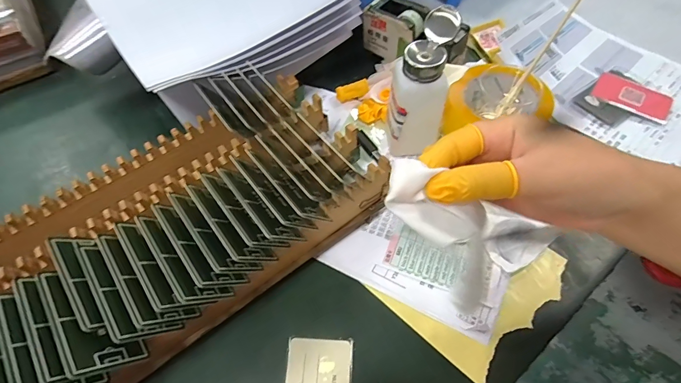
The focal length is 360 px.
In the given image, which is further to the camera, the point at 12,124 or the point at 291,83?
the point at 12,124

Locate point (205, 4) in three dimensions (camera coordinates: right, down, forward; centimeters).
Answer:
(-15.1, -20.9, 40.2)

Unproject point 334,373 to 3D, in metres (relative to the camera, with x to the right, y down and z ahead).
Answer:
(-0.005, 0.156, 0.307)

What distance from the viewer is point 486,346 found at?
314 millimetres

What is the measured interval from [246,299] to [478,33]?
0.500 meters

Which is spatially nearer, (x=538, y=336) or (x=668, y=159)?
(x=538, y=336)

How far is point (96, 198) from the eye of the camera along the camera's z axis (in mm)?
328

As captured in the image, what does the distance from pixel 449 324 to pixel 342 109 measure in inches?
11.35

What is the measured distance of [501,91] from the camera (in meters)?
0.435

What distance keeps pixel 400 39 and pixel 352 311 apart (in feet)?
1.110

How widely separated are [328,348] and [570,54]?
501 mm

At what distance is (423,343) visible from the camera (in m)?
0.320

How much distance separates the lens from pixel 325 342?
1.049ft

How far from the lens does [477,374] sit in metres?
0.304

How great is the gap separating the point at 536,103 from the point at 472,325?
24.4 centimetres

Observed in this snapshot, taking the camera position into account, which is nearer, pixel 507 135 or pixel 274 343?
pixel 507 135

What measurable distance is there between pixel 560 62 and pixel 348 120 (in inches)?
12.03

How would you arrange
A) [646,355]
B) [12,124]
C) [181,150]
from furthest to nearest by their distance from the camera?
1. [646,355]
2. [12,124]
3. [181,150]

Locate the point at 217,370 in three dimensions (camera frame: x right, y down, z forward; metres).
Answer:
(-0.107, 0.156, 0.313)

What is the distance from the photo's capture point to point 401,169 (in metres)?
0.207

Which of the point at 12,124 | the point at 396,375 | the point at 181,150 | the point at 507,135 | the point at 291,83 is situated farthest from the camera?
the point at 12,124

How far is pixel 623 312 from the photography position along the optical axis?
3.342 ft

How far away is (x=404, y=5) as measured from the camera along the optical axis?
47.2cm
